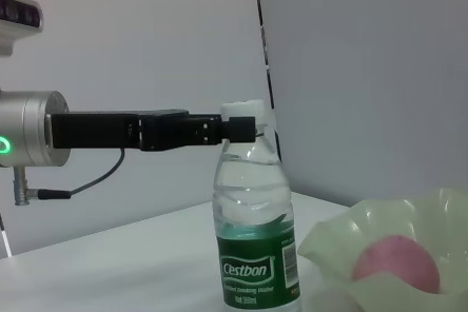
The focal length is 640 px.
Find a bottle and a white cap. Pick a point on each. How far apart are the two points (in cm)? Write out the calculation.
Bottle: at (253, 194), depth ≈ 44.7 cm
White cap: at (253, 108), depth ≈ 44.3 cm
Difference in the image plane ≈ 6.0 cm
Depth difference = 44.7 - 44.3 = 0.4 cm
Total distance = √(difference in the image plane² + depth difference²) = √(6.0² + 0.4²) = 6.0 cm
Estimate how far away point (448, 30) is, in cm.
57.6
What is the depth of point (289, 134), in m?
0.90
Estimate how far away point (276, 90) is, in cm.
90.4
